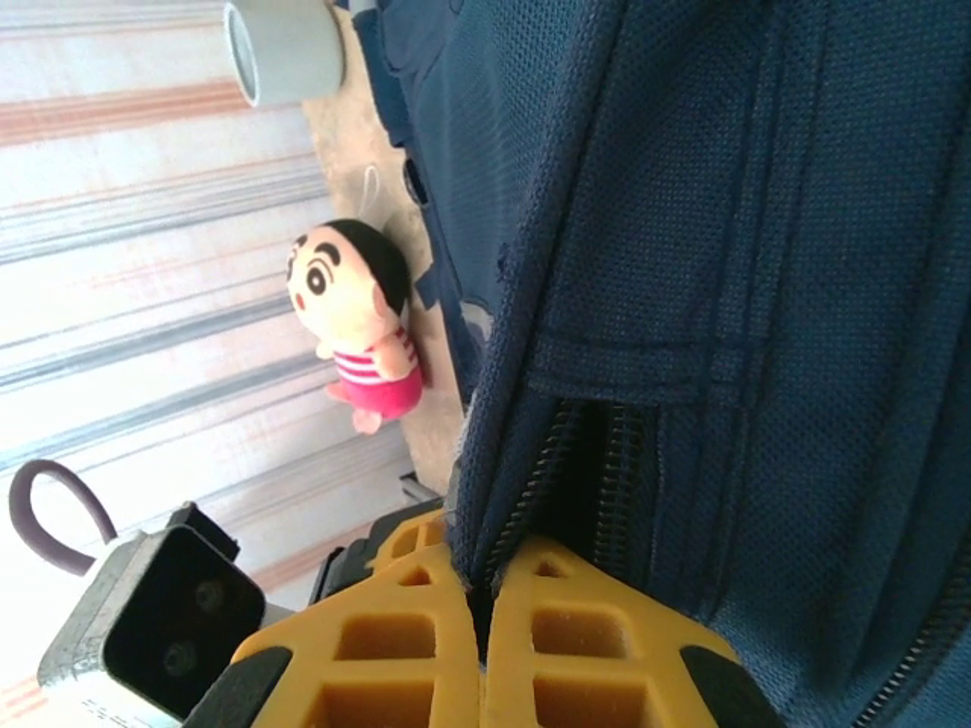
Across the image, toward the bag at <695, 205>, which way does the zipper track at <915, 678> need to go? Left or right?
Left

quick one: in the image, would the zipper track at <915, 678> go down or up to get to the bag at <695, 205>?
Up

